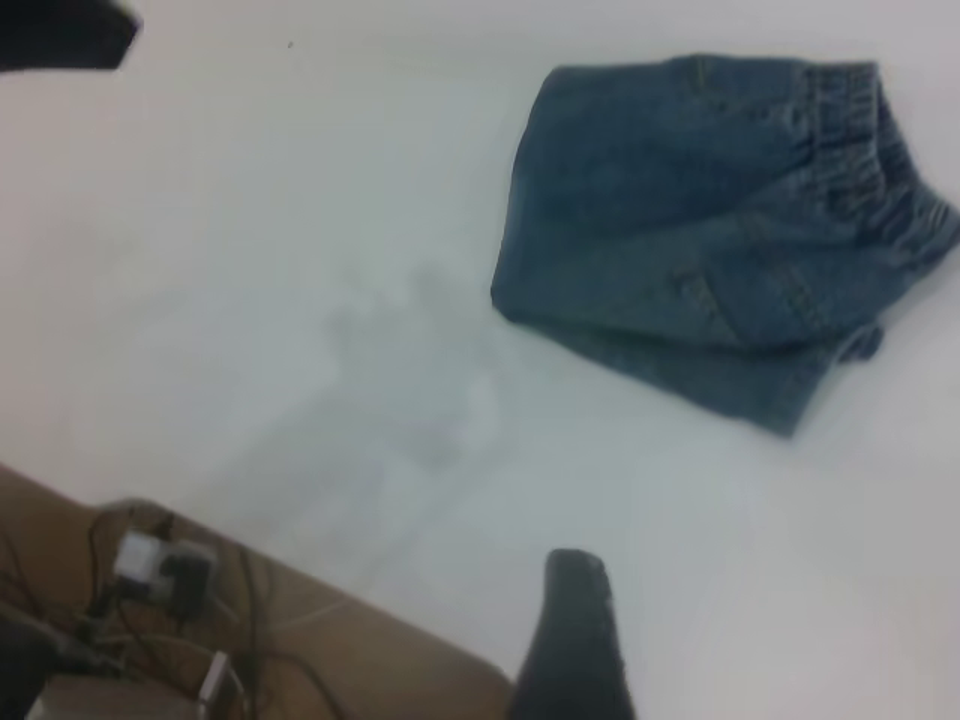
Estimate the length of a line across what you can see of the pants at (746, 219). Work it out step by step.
Real size ≈ 30.4 cm
Edges: (521, 138), (917, 282)
Size in pixels = √((917 - 521)² + (282 - 138)²) = 421 px
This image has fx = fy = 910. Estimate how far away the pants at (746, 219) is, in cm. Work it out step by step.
Distance = focal length × real size / size in pixels = 910 × 30.4 / 421 = 65.7 cm
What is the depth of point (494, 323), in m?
0.686
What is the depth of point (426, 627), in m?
0.620
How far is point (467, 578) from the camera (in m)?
0.623
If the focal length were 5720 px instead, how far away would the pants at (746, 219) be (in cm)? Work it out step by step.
Distance = focal length × real size / size in pixels = 5720 × 30.4 / 421 = 413.0 cm
